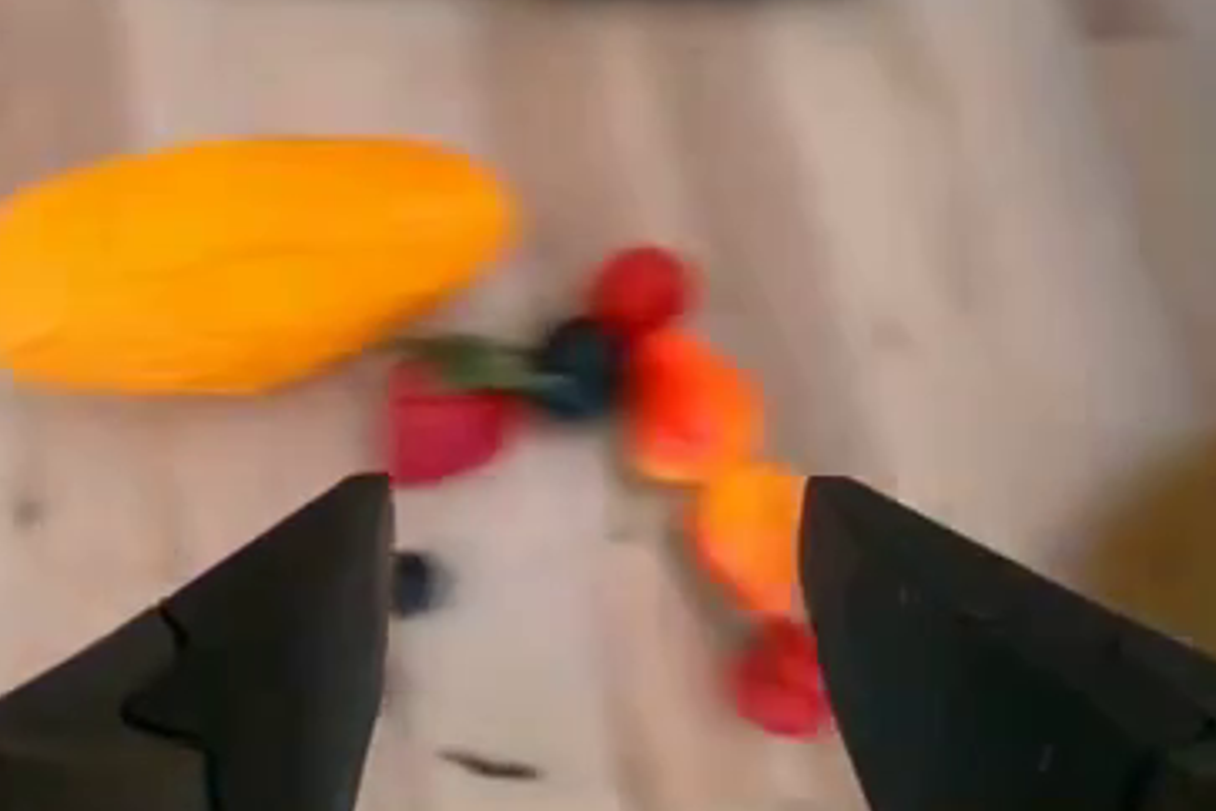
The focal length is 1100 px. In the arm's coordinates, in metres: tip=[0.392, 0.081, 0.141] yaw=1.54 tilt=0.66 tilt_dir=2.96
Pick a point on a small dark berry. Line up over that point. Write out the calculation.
Small dark berry: at (417, 574)
Where the gripper would land: (463, 597)
Offset right in the image ≈ -0.011 m
Offset up in the image ≈ 0.004 m
Image right, in the arm's axes = (cos(yaw), sin(yaw)) = (cos(1.54), sin(1.54)) = (0.031, 1.000)
Image up, in the arm's axes = (-sin(yaw), cos(yaw)) = (-1.000, 0.031)
Move = offset right · image right + offset up · image up = -0.011 · (0.031, 1.000) + 0.004 · (-1.000, 0.031) = (-0.004, -0.011) m
Target = tip + move = (0.392, 0.081) + (-0.004, -0.011) = (0.388, 0.070) m
Length of the move = √((-0.004)² + (-0.011)²) = 0.012 m
Lined up to begin with (within 0.02 m)? 0.012 < 0.02, so yes
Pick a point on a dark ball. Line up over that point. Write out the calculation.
Dark ball: at (574, 393)
Where the gripper would land: (463, 597)
Offset right in the image ≈ 0.024 m
Offset up in the image ≈ 0.045 m
Image right, in the arm's axes = (cos(yaw), sin(yaw)) = (cos(1.54), sin(1.54)) = (0.031, 1.000)
Image up, in the arm's axes = (-sin(yaw), cos(yaw)) = (-1.000, 0.031)
Move = offset right · image right + offset up · image up = 0.024 · (0.031, 1.000) + 0.045 · (-1.000, 0.031) = (-0.044, 0.025) m
Target = tip + move = (0.392, 0.081) + (-0.044, 0.025) = (0.348, 0.106) m
Length of the move = √((-0.044)² + 0.025²) = 0.051 m
Lined up to begin with (within 0.02 m)? 0.051 ≥ 0.02, so no
